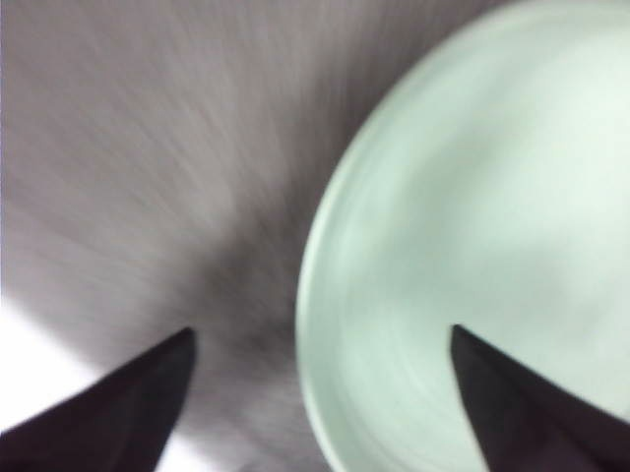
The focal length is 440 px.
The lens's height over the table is 15.5 centimetres.
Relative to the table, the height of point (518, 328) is 0.0 centimetres.
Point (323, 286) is 1.6 centimetres above the table.
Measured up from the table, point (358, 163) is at 2.3 centimetres.
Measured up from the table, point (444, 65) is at 2.4 centimetres.
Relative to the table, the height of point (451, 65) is 2.4 centimetres.
